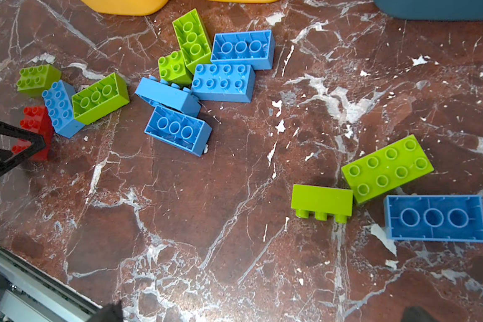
Q: Which way should the green brick at pixel (400, 163) be pushed to move it toward the middle of the photo, left or right?
A: Left.
Q: Were the blue lego at pixel (222, 83) swapped with the blue brick at pixel (419, 216), would the blue lego at pixel (222, 83) move toward the right side of the frame?
A: Yes.
Q: Pulling the blue brick at pixel (419, 216) to centre it in the picture: is the trailing edge its right or left side?
A: Right.
Q: Scanning the image left to right, which of the blue lego at pixel (222, 83) or the green brick at pixel (400, 163) would the arm reach last?
A: The green brick.
